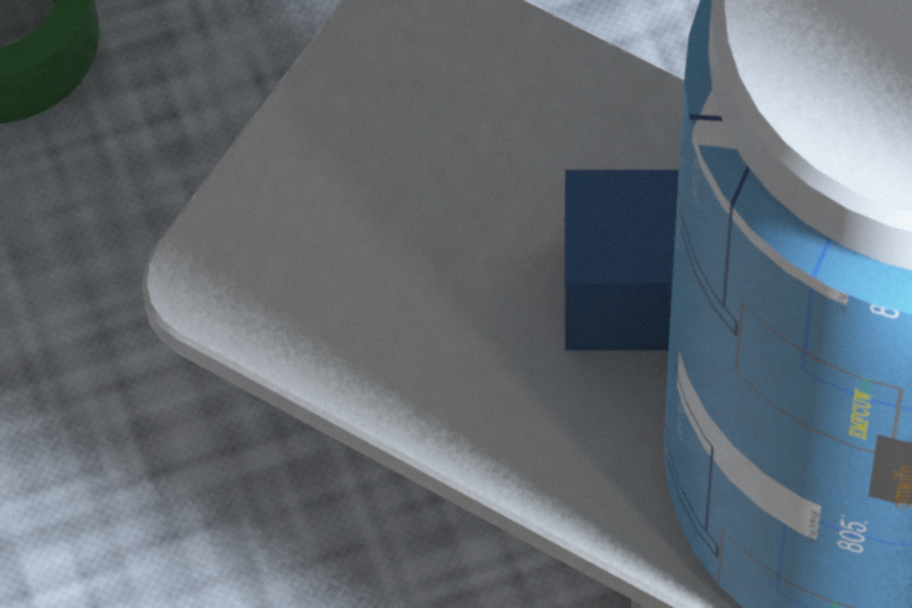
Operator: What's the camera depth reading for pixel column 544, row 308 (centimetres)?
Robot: 80.1 centimetres.
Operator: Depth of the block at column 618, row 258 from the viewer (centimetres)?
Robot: 77.7 centimetres.
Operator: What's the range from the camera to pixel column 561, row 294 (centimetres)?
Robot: 80.2 centimetres.
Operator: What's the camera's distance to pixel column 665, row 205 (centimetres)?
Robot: 78.2 centimetres.
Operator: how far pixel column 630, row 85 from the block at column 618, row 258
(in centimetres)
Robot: 6.1 centimetres.
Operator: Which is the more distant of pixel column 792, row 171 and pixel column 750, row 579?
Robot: Pixel column 750, row 579.
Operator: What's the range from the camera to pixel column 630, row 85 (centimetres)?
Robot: 82.6 centimetres.
